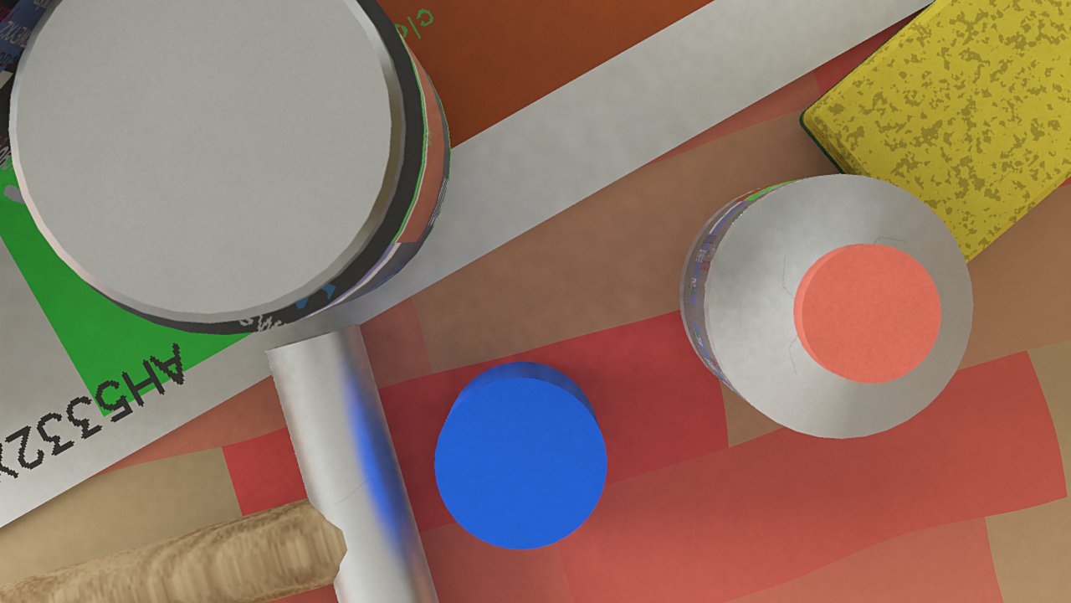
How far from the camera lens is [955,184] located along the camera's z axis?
1.615 feet

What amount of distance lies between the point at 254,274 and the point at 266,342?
153 millimetres

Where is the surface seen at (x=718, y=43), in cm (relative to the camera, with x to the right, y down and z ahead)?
(5.2, -7.3, 51.4)

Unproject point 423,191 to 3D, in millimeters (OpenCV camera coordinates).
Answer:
(-25, -25, 414)

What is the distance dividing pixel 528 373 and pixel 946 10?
14.9cm

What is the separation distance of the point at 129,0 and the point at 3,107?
0.238 ft

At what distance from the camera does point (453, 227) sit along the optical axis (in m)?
0.516

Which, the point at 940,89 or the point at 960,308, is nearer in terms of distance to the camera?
the point at 960,308

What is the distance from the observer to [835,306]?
39.2 centimetres

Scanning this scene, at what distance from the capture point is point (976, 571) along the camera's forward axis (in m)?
0.522

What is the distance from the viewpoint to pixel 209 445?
520 mm

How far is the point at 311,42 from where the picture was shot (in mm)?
365

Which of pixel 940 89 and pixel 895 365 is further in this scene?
pixel 940 89

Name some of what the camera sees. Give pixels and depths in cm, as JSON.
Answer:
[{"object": "cylinder", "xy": [520, 456], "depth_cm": 46.1}, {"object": "jar", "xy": [228, 154], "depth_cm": 36.6}]

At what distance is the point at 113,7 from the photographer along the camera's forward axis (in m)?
0.365

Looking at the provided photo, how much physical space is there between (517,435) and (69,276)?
0.145 m

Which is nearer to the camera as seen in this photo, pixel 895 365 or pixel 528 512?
pixel 895 365

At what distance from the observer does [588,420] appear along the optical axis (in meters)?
0.461
